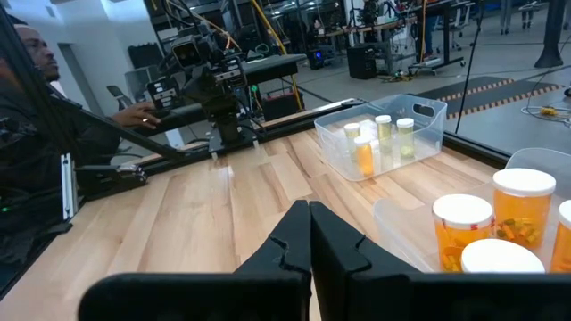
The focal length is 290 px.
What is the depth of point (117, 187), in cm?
66.3
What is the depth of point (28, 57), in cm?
57.8
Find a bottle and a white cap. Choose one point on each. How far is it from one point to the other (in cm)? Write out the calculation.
Bottle: pixel (405, 123), depth ≈ 48.3 cm
White cap: pixel (492, 255), depth ≈ 20.4 cm
Difference across the image ≈ 14.3 cm
Depth difference = 48.3 − 20.4 = 27.9 cm
Total distance = √(difference across the image² + depth difference²) = √(14.3² + 27.9²) = 31.4 cm
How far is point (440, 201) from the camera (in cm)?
26.4
